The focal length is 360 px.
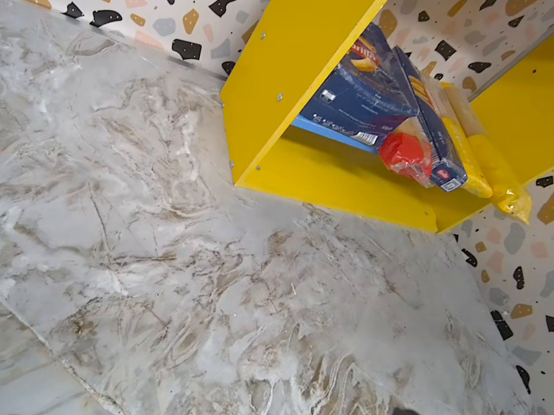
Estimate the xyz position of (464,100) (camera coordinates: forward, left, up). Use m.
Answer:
(0.794, -0.349, 0.188)

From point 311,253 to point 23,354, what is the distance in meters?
0.410

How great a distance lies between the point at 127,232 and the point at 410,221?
57.8 centimetres

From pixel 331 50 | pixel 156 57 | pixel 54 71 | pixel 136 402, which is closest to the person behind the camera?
pixel 136 402

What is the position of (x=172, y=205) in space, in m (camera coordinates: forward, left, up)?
(0.474, 0.143, 0.001)

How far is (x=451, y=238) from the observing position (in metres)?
0.875

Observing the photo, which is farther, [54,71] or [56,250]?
[54,71]

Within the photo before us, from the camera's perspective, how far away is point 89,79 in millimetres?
505

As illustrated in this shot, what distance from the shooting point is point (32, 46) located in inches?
18.71

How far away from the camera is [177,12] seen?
24.65 inches

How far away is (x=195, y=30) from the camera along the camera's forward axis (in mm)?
659

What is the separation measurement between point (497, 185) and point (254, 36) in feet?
1.474

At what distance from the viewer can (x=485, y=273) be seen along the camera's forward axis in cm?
89.1

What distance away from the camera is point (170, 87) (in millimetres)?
601

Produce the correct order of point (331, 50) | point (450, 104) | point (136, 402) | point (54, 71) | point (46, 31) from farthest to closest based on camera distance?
point (450, 104) > point (46, 31) > point (54, 71) > point (331, 50) > point (136, 402)

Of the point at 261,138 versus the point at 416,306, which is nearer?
the point at 261,138

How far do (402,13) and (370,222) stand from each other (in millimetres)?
366

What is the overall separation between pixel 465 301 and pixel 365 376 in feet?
1.141

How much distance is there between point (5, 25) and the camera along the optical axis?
0.465m

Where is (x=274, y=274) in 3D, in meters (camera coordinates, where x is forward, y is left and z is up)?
(0.514, 0.008, -0.091)

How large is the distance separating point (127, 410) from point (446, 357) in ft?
1.723

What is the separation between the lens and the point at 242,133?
570 mm

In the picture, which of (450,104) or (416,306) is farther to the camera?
(450,104)
